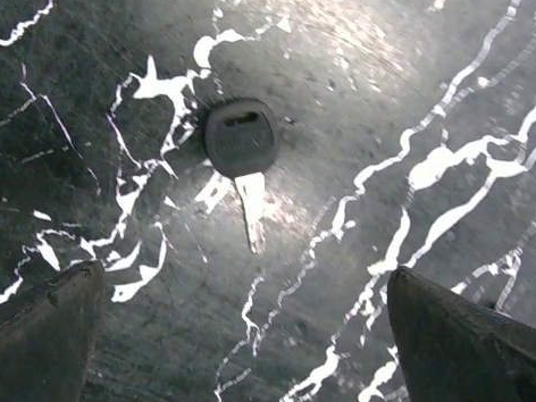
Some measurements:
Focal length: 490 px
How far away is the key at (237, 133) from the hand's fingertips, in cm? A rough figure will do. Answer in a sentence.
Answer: Measured at the fingertips, my distance to the key at (237, 133) is 6 centimetres.
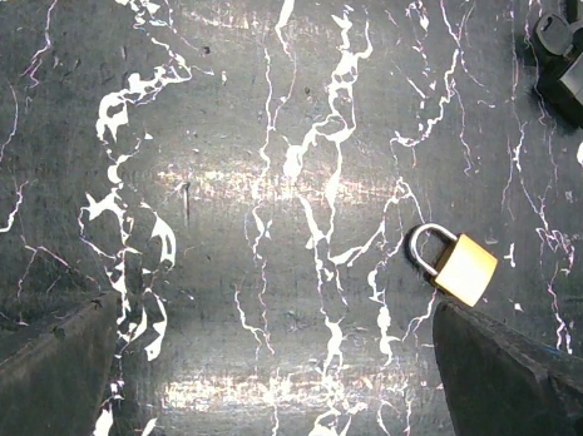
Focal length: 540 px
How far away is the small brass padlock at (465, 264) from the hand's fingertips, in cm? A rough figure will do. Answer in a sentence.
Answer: Measured at the fingertips, my distance to the small brass padlock at (465, 264) is 22 centimetres.
